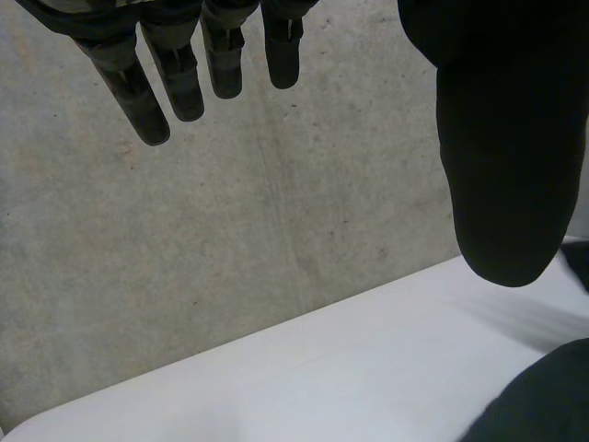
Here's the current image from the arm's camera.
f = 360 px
Of the surface at (366, 85) and the surface at (335, 424), the one sitting further away is the surface at (366, 85).
The camera is separated from the surface at (388, 393) by forty-seven centimetres.
From the lens, the surface at (422, 193) is about eighty-four centimetres away.
